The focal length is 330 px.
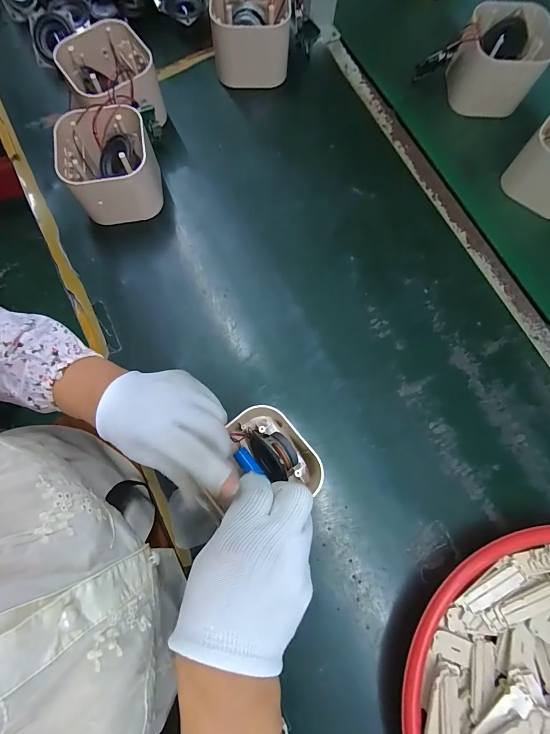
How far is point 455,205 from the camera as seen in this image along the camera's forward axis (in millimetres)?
395

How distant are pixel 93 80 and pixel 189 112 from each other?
0.11 metres

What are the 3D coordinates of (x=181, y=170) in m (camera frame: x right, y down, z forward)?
(-0.112, -0.231, 0.408)

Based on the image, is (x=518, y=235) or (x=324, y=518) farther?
(x=518, y=235)

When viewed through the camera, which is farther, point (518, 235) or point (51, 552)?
point (518, 235)

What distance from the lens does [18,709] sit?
0.448 feet

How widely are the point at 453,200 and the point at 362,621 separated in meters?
0.45

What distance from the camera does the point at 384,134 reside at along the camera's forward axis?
0.42 metres

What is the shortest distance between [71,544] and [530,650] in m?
0.37

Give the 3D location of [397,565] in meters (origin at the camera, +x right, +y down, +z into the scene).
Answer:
(0.112, 0.184, 0.291)

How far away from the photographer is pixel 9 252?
113.2 centimetres

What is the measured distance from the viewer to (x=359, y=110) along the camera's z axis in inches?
17.24

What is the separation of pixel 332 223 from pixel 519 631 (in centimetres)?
42.6

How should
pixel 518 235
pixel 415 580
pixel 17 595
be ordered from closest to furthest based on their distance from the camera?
pixel 17 595
pixel 415 580
pixel 518 235

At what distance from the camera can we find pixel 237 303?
1.186 feet

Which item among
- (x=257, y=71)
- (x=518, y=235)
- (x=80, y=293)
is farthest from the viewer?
(x=518, y=235)

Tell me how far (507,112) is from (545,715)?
617 mm

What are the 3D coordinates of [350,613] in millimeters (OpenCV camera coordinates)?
(68, 223, 279)

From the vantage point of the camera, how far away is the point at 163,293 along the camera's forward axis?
0.36 metres

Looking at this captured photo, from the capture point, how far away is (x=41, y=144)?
1.352 feet

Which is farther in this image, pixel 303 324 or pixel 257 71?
pixel 257 71

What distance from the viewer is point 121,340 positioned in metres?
0.35

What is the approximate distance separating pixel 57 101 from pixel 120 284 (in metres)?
0.26
